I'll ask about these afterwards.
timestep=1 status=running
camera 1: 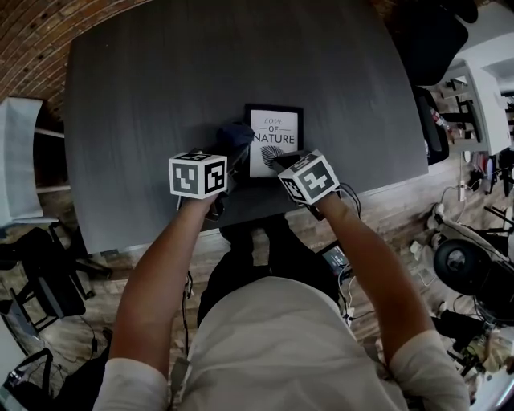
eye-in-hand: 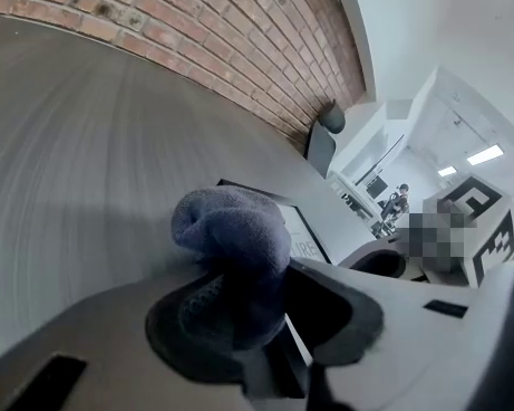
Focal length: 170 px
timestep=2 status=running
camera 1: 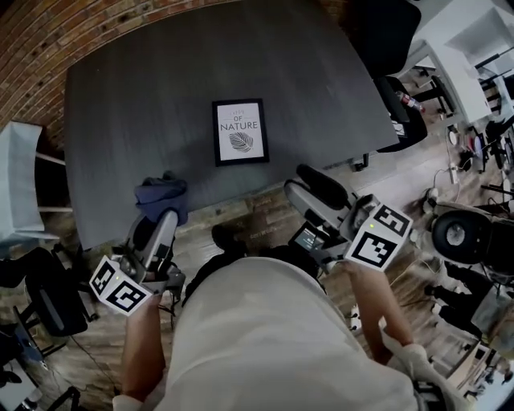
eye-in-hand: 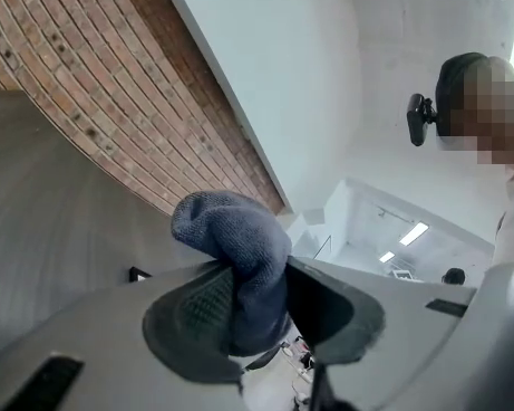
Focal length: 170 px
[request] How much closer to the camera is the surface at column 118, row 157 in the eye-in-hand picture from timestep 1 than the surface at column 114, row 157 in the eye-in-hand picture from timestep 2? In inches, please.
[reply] 18.3 inches
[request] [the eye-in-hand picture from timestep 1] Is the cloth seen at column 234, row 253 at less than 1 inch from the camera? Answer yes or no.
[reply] No
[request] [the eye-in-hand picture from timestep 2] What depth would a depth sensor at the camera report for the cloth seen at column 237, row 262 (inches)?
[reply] 3.9 inches
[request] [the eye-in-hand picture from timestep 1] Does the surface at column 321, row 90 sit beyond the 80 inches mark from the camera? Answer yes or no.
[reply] No
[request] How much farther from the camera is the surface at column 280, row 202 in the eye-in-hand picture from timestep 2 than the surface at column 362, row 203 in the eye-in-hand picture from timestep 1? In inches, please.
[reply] 19.2 inches
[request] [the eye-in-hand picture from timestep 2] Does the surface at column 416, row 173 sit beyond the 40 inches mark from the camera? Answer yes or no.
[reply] Yes
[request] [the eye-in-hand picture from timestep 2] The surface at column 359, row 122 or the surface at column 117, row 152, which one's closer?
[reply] The surface at column 117, row 152
